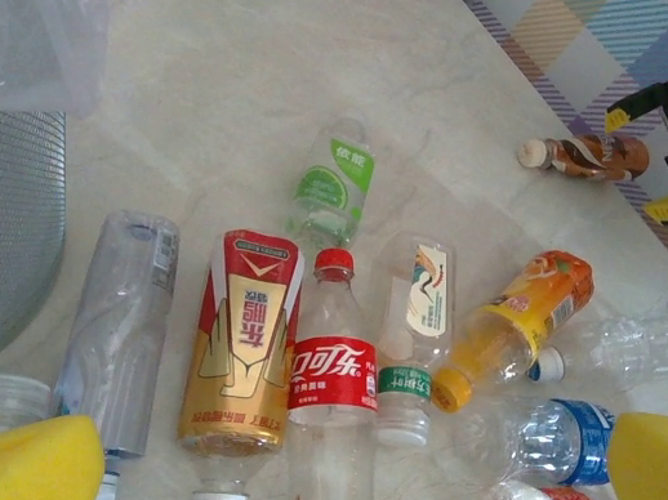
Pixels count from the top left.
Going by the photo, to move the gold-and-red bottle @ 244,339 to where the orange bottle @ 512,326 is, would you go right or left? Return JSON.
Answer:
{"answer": "right"}
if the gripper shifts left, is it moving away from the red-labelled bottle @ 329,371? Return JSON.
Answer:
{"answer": false}
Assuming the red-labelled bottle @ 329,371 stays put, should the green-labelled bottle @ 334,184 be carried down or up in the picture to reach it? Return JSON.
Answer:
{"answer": "down"}
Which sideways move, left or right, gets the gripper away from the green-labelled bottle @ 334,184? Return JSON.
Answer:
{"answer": "right"}
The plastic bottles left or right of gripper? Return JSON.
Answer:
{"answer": "right"}
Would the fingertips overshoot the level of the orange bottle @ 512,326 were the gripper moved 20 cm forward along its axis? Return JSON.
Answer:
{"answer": false}
